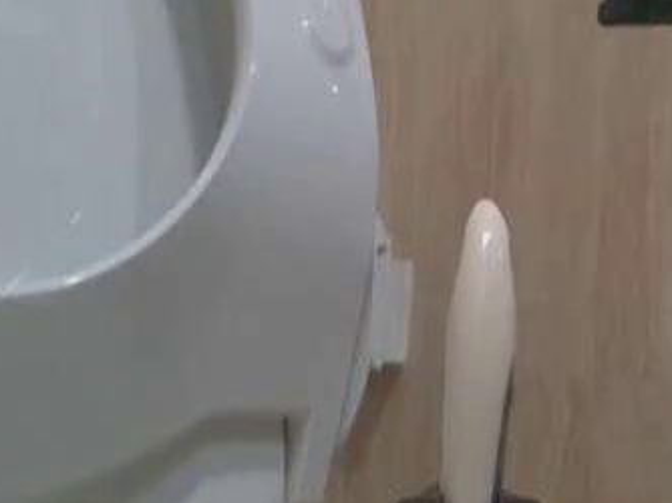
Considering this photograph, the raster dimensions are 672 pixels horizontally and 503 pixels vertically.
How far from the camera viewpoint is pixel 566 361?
0.608 meters

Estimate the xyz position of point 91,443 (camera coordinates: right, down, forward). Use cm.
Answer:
(-10.2, 6.1, 29.1)

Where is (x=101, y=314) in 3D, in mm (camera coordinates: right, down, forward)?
(-92, 20, 276)

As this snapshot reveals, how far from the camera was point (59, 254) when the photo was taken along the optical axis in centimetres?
33.4

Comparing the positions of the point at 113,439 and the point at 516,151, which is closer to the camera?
the point at 113,439

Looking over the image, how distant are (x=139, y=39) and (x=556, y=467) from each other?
0.455 metres

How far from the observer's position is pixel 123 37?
0.376m

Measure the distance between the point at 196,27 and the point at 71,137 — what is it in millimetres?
76

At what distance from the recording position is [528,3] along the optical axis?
70.3 centimetres

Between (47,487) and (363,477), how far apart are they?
519mm

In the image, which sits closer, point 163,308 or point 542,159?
point 163,308

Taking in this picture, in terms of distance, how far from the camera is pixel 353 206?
0.353m

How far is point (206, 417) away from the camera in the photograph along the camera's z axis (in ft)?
1.070

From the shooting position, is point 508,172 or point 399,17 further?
point 399,17

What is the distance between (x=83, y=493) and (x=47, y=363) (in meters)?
0.057

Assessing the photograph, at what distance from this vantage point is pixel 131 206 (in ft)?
1.164

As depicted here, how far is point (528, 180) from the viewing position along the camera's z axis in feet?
2.199
